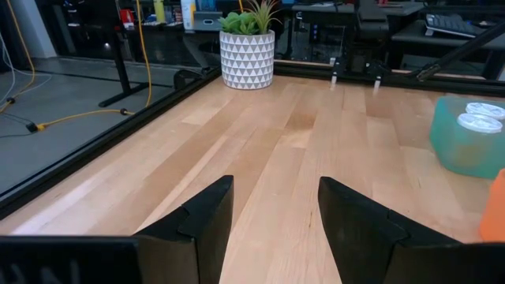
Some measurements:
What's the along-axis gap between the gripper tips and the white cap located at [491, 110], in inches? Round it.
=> Approx. 10in.
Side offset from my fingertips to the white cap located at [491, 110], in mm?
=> Right: 325mm.
